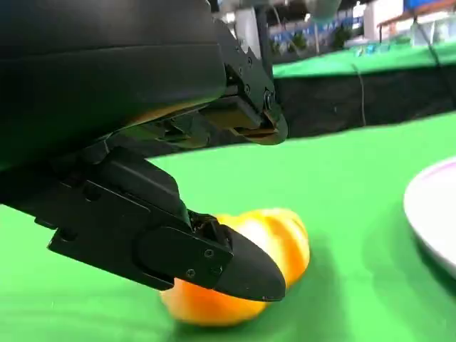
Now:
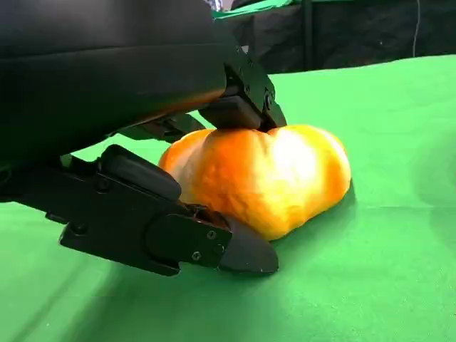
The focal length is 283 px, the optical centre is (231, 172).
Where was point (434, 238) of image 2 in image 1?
[375, 302]
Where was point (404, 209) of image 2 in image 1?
[353, 277]
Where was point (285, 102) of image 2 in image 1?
[255, 175]
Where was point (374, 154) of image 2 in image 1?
[330, 226]
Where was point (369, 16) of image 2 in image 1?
[322, 88]
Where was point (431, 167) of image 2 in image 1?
[374, 236]
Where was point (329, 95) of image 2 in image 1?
[293, 167]
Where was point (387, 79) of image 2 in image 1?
[339, 150]
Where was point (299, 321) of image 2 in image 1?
out of view
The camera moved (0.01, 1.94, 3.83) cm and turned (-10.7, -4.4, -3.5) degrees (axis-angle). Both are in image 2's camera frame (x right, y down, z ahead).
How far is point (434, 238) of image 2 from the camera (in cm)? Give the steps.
In image 1: (375, 302)
Lens distortion: small
Without the rotation = (375, 302) rotated by (10.7, 4.4, 3.5) degrees = (386, 255)
Parallax in x = 386 - 434 = -48 px
Pixels from centre = 386 - 231 = 155 px
Depth = (focal length * move right - pixels from centre * move ahead) / parallax = (283 * 0.01 - 155 * 3.83) / (-48) = (2.83 - 593.65) / (-48) = -590.82 / (-48) = 12.3 cm
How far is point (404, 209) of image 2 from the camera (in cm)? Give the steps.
In image 1: (353, 277)
Lens distortion: small
Without the rotation = (353, 277) rotated by (10.7, 4.4, 3.5) degrees = (367, 230)
Parallax in x = 367 - 404 = -37 px
Pixels from centre = 367 - 231 = 136 px
Depth = (focal length * move right - pixels from centre * move ahead) / parallax = (283 * 0.01 - 136 * 3.83) / (-37) = (2.83 - 520.88) / (-37) = -518.05 / (-37) = 14.0 cm
